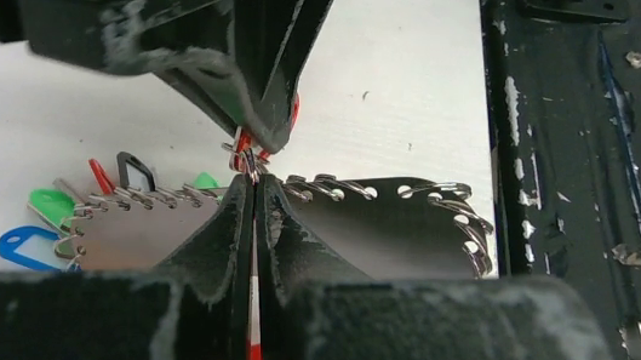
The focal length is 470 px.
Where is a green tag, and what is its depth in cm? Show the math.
Position in the image: (55, 207)
Opposite edges: (44, 218), (66, 194)
Span in pixels = sqrt((66 - 44)^2 + (218 - 194)^2) = 33 px
Physical span ≈ 1.5 cm
Distance = focal length * physical span / span in pixels = 470 * 1.5 / 33 = 21.4 cm
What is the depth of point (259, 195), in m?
0.121
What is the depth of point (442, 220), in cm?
14.4
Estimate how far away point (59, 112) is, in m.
0.267
